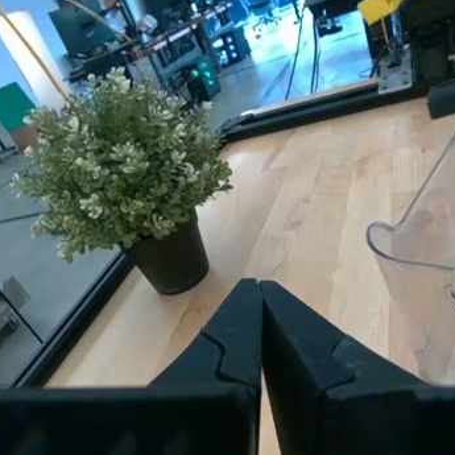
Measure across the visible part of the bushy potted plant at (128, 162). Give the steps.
Physical size ≈ 14.2 cm
Opposite edges: (99, 248), (154, 88)
Size in the image = √((154 − 99)² + (248 − 88)²) = 169 px
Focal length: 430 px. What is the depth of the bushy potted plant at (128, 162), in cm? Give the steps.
Distance from the camera = focal length × physical size ÷ size in the image = 430 × 14.2 ÷ 169 = 36.1 cm
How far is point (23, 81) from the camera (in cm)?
526.5
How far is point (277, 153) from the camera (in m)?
0.681
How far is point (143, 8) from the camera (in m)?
4.446
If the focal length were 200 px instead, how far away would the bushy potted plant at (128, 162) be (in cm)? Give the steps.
Distance from the camera = focal length × physical size ÷ size in the image = 200 × 14.2 ÷ 169 = 16.8 cm
